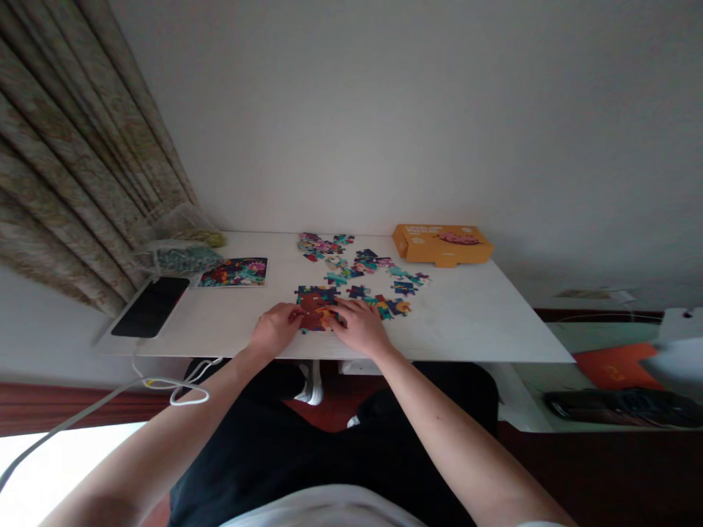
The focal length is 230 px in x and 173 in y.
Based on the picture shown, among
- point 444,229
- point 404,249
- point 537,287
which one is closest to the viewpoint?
point 404,249

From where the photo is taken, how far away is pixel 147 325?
0.440 m

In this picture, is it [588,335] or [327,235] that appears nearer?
[327,235]

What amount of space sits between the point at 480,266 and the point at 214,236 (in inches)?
28.73

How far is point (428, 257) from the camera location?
0.658 m

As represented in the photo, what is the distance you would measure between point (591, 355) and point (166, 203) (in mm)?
1254

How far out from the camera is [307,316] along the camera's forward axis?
0.475 metres

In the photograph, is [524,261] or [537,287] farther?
[537,287]

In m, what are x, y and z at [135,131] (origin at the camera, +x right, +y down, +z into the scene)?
(-0.386, -0.316, 0.353)

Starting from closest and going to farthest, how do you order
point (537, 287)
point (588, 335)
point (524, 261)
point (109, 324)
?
1. point (109, 324)
2. point (588, 335)
3. point (524, 261)
4. point (537, 287)

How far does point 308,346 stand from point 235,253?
1.208 feet

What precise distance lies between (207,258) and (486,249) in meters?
0.734

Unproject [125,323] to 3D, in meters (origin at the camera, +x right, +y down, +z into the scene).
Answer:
(-0.492, 0.175, 0.422)

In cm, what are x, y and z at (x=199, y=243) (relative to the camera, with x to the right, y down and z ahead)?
(-33.0, -5.7, 44.7)

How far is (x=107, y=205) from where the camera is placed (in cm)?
32.1

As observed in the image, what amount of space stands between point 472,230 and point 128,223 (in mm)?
838

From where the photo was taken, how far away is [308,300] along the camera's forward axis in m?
0.504

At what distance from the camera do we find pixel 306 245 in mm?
639

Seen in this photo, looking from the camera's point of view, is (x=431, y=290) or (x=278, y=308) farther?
(x=431, y=290)

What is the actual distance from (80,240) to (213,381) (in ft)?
1.117

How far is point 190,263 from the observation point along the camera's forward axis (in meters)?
0.483

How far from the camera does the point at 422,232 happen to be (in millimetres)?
685

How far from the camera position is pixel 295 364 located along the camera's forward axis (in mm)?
959
